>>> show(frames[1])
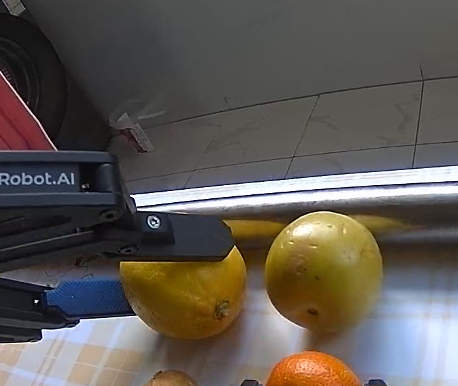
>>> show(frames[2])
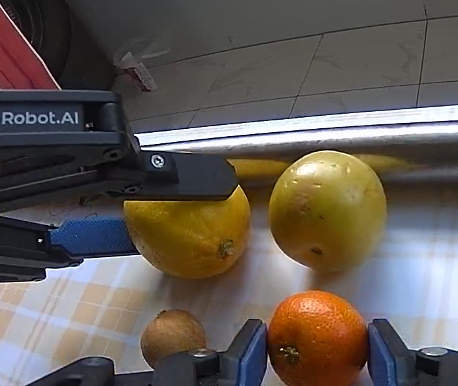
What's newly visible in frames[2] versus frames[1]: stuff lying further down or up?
Down.
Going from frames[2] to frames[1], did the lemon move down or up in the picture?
Down.
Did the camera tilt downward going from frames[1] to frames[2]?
Yes.
